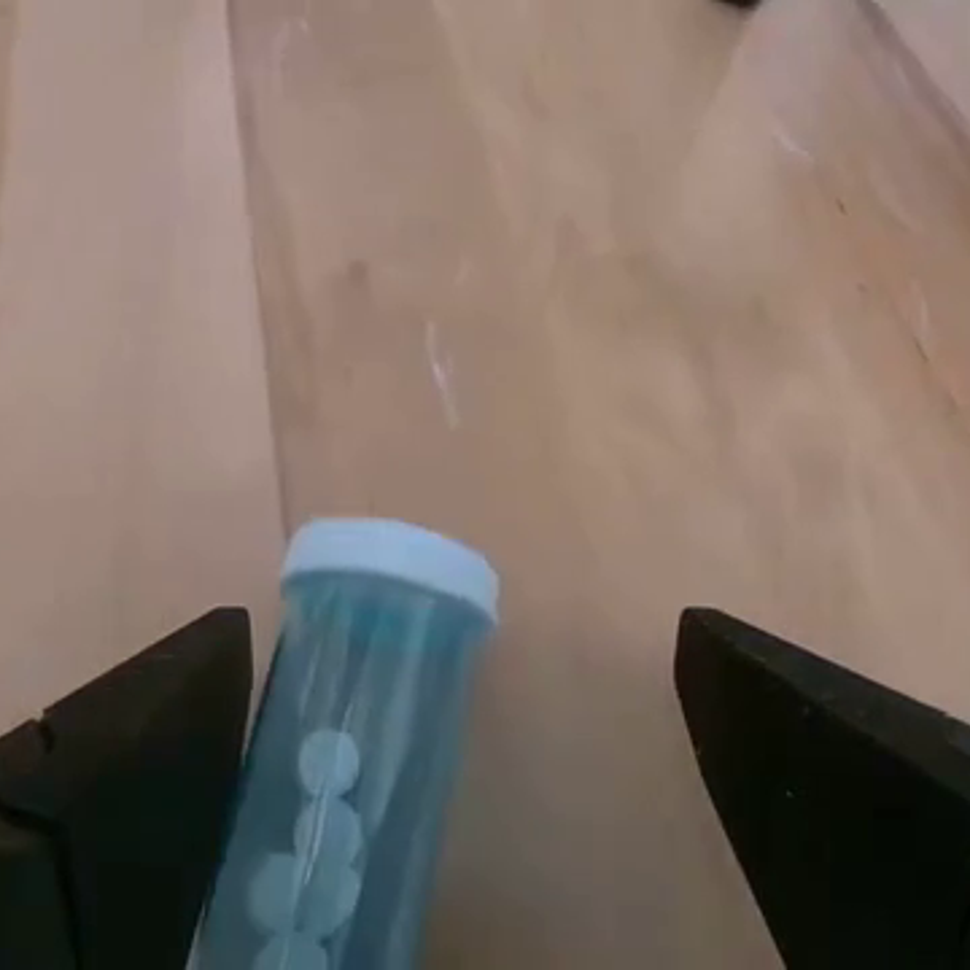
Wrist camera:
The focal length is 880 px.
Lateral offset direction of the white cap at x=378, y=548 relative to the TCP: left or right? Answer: Left
